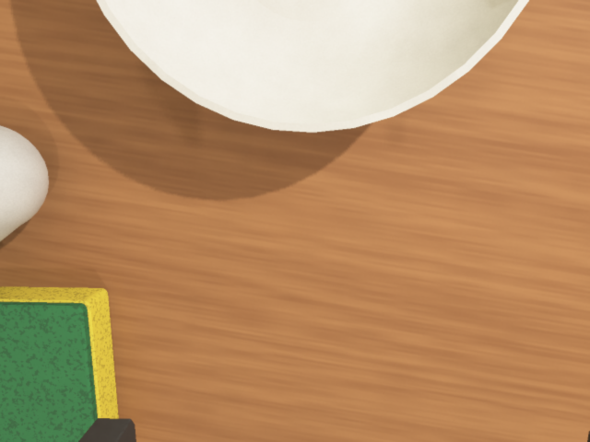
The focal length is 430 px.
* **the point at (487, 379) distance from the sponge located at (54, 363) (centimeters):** 23.0
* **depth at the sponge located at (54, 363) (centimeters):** 21.9
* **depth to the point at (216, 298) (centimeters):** 23.9
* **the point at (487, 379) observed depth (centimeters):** 24.1
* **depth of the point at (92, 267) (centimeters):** 23.9
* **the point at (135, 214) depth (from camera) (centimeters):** 23.2
